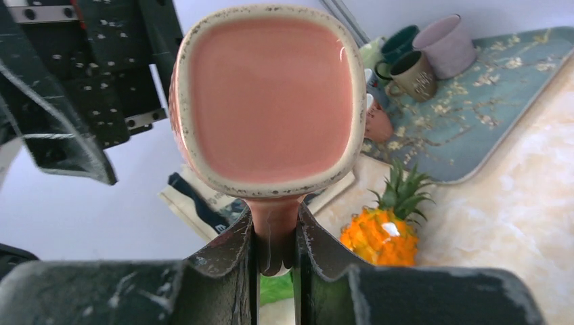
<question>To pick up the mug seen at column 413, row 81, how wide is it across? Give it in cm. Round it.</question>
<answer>8</answer>
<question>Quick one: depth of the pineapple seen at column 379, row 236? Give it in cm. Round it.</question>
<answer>36</answer>
